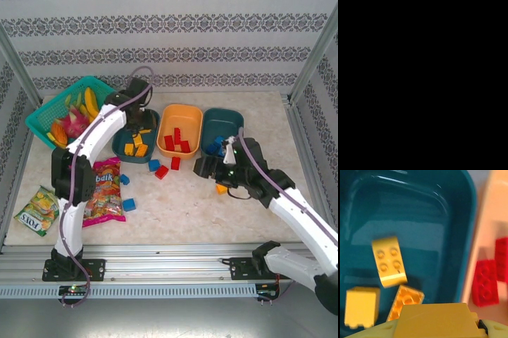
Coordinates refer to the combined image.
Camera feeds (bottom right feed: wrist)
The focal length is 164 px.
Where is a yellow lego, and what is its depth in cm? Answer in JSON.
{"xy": [435, 334], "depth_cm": 6.6}
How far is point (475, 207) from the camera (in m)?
0.175
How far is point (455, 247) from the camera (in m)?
0.200
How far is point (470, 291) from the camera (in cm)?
23.9
